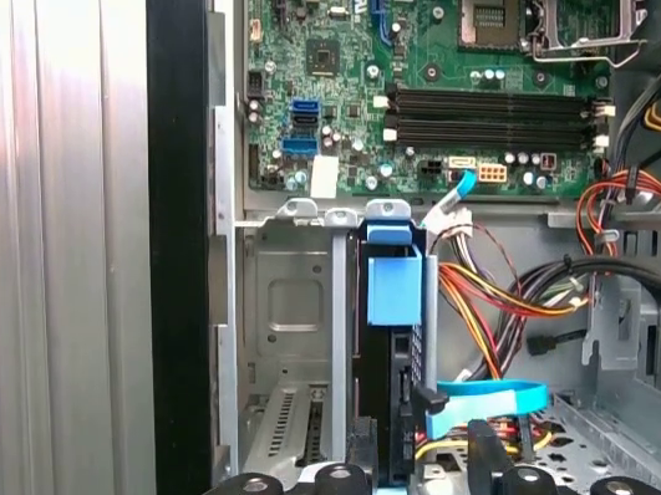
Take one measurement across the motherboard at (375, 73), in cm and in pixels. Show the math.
True size: about 24.4 cm
Edges: (247, 73), (608, 73)
Size in the image = 608 - 247 = 361 px
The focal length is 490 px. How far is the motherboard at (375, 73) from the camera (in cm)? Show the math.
Distance from the camera = focal length * true size / size in the image = 490 * 24.4 / 361 = 33.1 cm
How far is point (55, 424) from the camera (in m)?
0.336
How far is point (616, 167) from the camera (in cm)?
33.2
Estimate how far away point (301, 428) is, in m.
0.270
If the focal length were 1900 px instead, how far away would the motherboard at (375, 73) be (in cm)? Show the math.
Distance from the camera = focal length * true size / size in the image = 1900 * 24.4 / 361 = 128.4 cm
